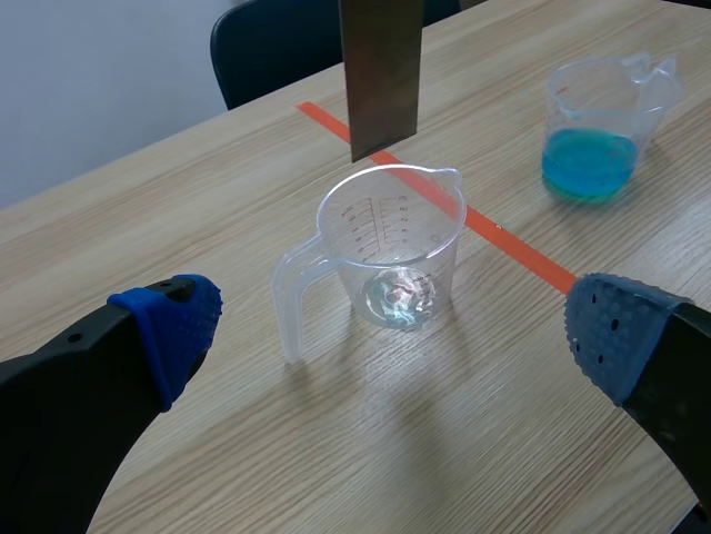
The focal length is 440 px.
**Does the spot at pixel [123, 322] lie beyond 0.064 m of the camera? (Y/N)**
Y.

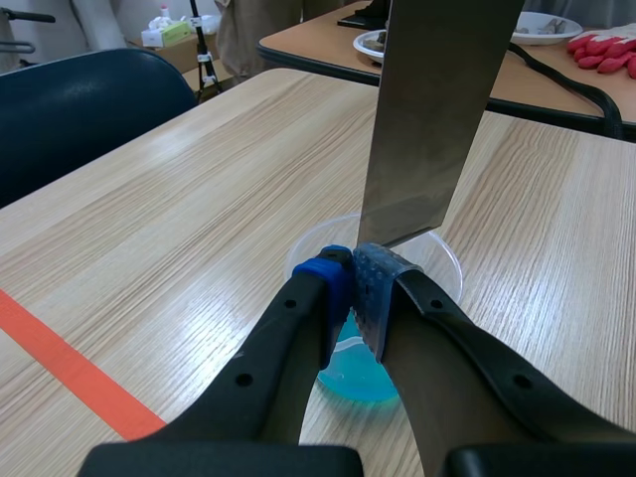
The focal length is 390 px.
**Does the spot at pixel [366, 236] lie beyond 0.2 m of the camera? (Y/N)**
N.

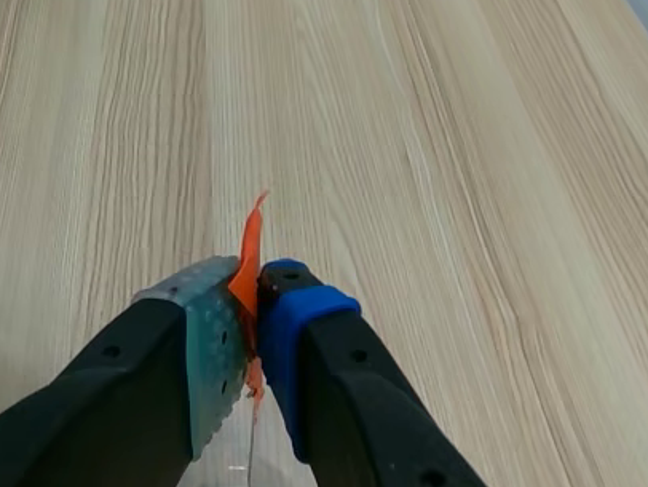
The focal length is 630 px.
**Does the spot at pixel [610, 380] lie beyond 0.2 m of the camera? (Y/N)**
Y.

